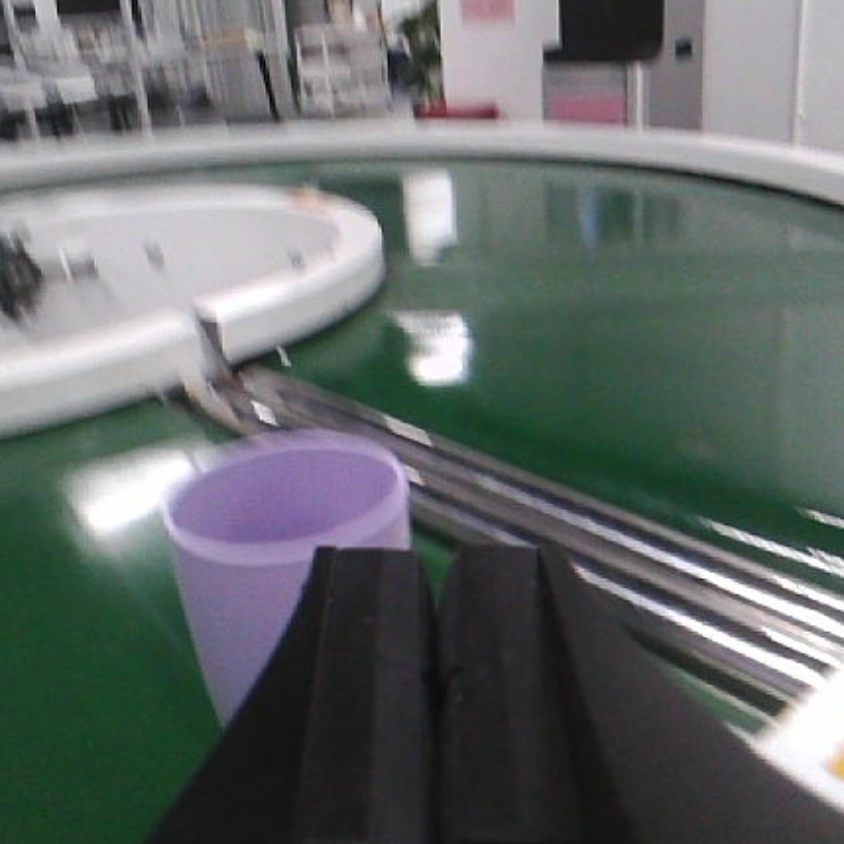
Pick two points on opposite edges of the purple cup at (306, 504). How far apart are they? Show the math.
True size ≈ 8.5 cm
Opposite edges: (187, 618), (372, 441)
Apparent size = √((372 - 187)² + (618 - 441)²) = 256 px
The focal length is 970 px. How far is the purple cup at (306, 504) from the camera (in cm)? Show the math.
Distance = focal length · true size / apparent size = 970 · 8.5 / 256 = 32.2 cm
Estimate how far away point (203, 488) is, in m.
0.330
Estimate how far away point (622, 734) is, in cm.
8.0
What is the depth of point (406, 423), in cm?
60.6
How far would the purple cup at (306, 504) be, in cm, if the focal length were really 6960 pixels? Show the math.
Distance = focal length · true size / apparent size = 6960 · 8.5 / 256 = 231.1 cm
